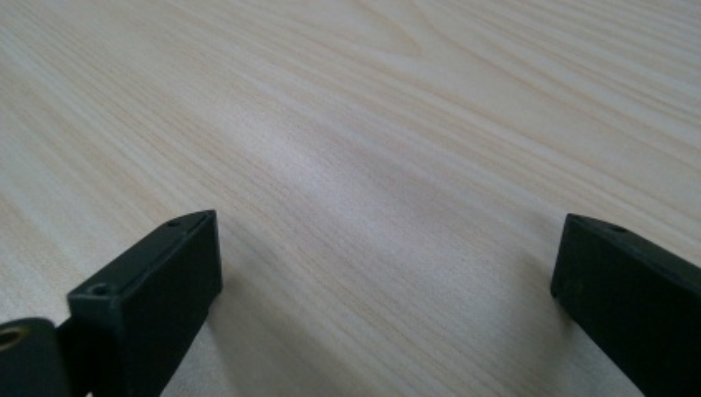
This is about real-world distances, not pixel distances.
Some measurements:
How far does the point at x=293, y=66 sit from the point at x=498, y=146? 8.0 centimetres.
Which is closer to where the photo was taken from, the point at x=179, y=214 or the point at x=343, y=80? The point at x=179, y=214.
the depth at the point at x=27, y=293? 9.8 centimetres.
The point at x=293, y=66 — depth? 13.7 centimetres.
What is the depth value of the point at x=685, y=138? 12.1 centimetres.
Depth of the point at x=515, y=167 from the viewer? 11.6 centimetres.
